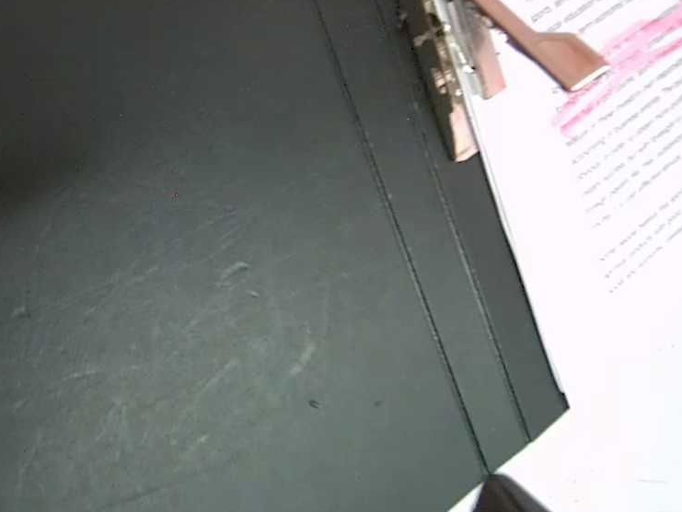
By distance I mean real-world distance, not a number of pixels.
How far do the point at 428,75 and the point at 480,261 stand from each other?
0.064 meters

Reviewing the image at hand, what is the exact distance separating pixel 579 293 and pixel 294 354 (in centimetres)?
12.2

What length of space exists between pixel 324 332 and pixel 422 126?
0.070 metres

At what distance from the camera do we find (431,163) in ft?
0.723

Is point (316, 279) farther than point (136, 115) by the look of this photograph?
Yes

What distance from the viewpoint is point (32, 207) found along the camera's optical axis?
0.479ft

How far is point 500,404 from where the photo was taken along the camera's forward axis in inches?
10.15

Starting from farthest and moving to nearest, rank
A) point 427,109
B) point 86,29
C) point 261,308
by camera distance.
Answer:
point 427,109, point 261,308, point 86,29

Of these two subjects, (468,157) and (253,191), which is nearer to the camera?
(253,191)

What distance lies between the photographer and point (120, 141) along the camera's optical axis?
156mm

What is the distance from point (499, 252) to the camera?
0.244m

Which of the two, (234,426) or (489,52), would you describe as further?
(489,52)

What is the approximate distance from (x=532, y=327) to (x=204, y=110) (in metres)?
0.149

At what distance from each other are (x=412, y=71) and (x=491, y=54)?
0.105 feet

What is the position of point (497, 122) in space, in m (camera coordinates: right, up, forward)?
(0.050, 0.044, 0.233)

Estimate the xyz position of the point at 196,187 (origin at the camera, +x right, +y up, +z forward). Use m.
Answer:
(-0.041, 0.018, 0.172)

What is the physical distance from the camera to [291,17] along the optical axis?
18.0 cm

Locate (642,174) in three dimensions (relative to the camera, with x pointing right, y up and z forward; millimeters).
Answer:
(109, 32, 280)

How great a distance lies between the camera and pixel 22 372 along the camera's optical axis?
15.3cm

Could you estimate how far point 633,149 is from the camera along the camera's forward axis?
27.5cm

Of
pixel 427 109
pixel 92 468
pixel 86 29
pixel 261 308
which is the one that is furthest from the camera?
pixel 427 109

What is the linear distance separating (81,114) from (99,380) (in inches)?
2.73

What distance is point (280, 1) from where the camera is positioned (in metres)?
0.177
